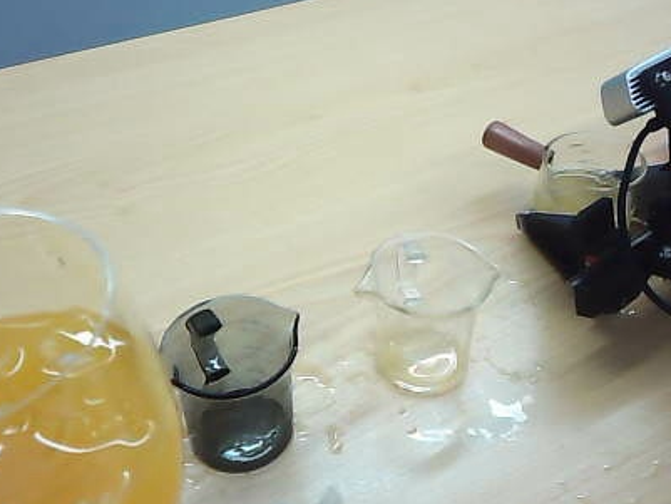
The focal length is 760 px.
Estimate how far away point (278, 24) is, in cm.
70.1
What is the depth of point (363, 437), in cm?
36.4
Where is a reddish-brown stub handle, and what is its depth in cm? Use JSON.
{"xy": [504, 138], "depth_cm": 49.0}
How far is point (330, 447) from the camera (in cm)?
36.0
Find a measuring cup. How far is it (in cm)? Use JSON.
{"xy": [425, 283], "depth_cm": 40.0}
